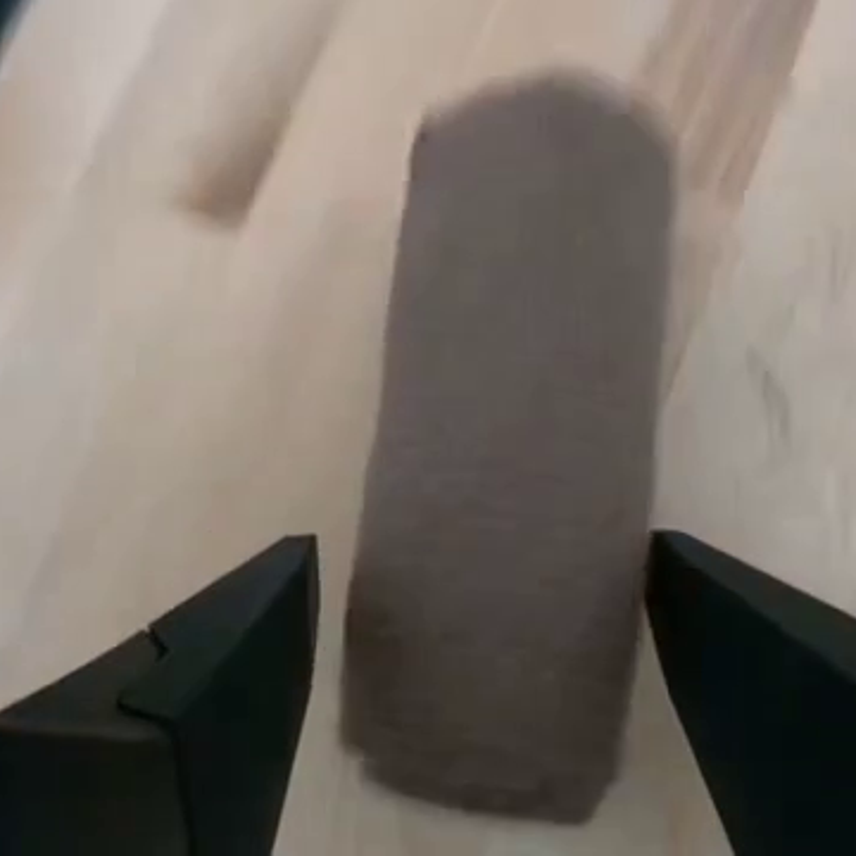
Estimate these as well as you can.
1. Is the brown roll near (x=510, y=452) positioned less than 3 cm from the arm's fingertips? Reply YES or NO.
YES
